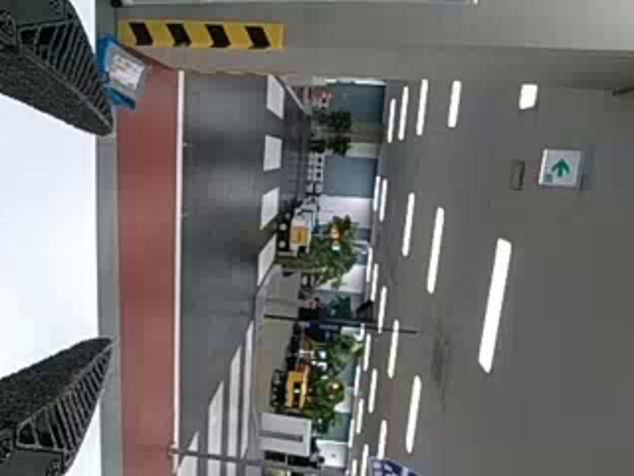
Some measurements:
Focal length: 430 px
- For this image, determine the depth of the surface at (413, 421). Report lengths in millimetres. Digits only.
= 6855
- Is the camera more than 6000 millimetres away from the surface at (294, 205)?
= Yes
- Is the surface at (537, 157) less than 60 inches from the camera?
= No
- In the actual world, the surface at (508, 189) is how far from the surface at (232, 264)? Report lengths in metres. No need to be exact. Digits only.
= 3.01
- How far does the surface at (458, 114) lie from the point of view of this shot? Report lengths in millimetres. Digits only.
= 5917
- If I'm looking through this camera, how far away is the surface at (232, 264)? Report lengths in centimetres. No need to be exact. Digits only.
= 504
